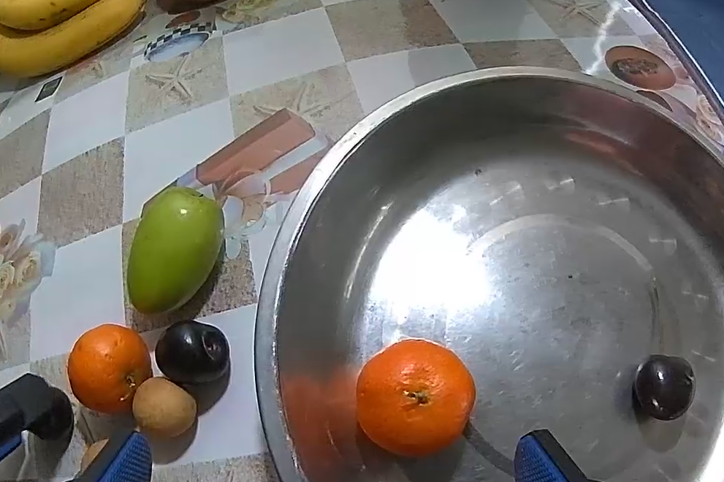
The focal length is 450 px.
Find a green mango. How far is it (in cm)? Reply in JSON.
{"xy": [175, 248], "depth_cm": 16.8}
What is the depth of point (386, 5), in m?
0.23
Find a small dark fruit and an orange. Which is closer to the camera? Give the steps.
Small dark fruit: pixel (191, 350), depth ≈ 16.2 cm
Orange: pixel (414, 390), depth ≈ 13.6 cm
Depths: 13.6 < 16.2
Closer to the camera: orange
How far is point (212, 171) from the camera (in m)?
0.21
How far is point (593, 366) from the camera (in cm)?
15.9
